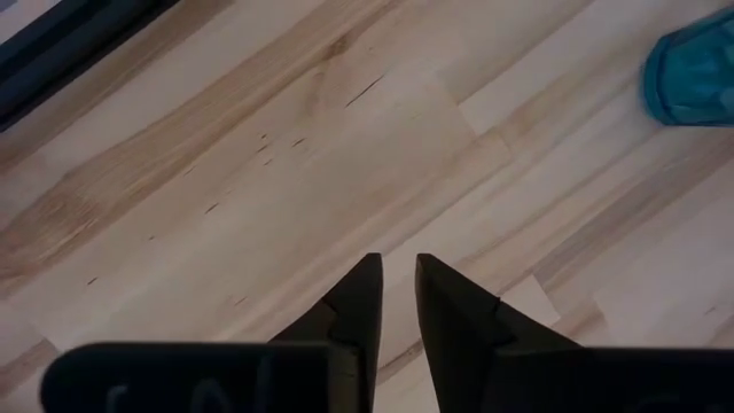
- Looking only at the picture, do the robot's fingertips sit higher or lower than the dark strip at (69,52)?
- The robot's fingertips are lower in the picture.
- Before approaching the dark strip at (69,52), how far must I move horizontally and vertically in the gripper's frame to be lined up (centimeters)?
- It's 15.4 centimeters left and 6.6 centimeters up.
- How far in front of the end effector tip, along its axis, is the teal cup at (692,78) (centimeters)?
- 12.4 centimeters more.
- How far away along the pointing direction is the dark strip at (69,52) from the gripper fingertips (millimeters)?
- Still 93 millimeters.
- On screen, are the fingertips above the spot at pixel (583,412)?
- Yes.
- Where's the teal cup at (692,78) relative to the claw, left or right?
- The teal cup at (692,78)? right.
